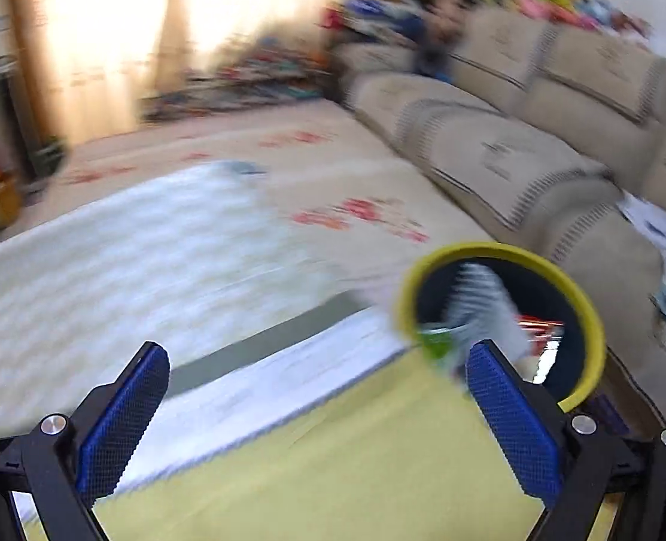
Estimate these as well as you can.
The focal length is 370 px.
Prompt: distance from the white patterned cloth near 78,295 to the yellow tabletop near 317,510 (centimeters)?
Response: 26.8 centimeters

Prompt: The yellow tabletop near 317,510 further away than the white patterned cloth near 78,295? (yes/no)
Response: no

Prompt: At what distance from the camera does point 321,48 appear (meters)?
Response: 2.418 meters

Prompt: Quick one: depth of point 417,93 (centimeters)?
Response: 156.1 centimeters

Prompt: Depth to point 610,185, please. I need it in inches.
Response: 39.9 inches

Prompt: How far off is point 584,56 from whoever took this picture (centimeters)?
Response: 111.7 centimeters

